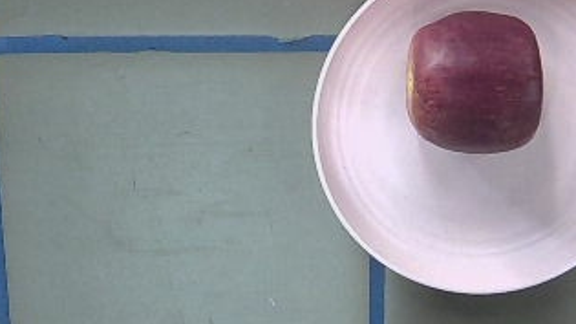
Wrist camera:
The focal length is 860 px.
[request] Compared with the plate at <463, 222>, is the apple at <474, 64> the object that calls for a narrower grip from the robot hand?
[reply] yes
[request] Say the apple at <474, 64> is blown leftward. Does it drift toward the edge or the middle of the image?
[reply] the middle
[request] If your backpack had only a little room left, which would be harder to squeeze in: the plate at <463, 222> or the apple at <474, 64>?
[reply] the plate
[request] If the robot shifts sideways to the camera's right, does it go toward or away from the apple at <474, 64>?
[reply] toward
